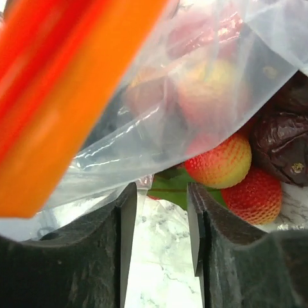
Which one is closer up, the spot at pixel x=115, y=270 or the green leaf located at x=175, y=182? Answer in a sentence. Checking the spot at pixel x=115, y=270 against the green leaf located at x=175, y=182, the one with less depth is the spot at pixel x=115, y=270.
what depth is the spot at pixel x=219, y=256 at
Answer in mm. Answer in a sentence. The camera sees the spot at pixel x=219, y=256 at a depth of 57 mm.
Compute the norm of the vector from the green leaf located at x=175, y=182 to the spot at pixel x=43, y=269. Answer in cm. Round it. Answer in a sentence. distance from the green leaf located at x=175, y=182 to the spot at pixel x=43, y=269 is roughly 12 cm
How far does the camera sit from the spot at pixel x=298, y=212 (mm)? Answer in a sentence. Seen from the camera, the spot at pixel x=298, y=212 lies at a depth of 151 mm.
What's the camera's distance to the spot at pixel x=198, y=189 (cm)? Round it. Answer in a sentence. From where the picture was taken, the spot at pixel x=198, y=189 is about 13 cm away.
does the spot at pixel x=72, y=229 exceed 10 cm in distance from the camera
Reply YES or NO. NO
